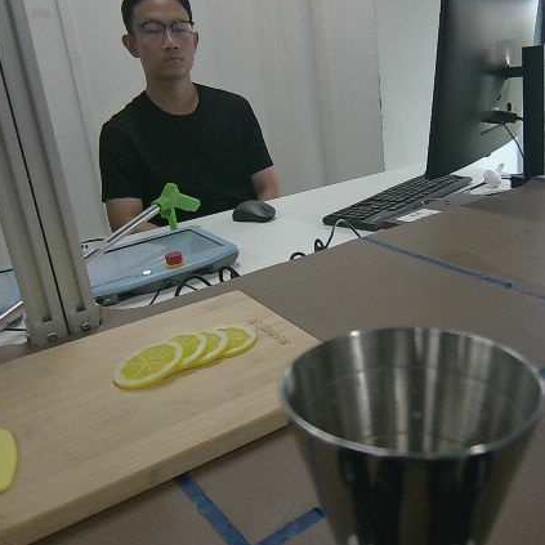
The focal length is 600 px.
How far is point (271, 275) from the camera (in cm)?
74.6
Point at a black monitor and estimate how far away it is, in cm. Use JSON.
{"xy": [490, 71], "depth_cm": 110.8}
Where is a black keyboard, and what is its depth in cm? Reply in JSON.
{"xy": [415, 190], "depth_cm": 145.1}
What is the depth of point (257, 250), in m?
1.17
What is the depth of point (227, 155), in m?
1.74
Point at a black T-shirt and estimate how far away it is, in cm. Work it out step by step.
Position in the image: (206, 151)
Opposite edges: (99, 163), (264, 143)
Span in pixels = sqrt((264 - 99)**2 + (163 - 143)**2) = 166 px
Real span ~ 46.1 cm
Distance from the camera = focal length * real span / span in pixels = 600 * 46.1 / 166 = 166.6 cm
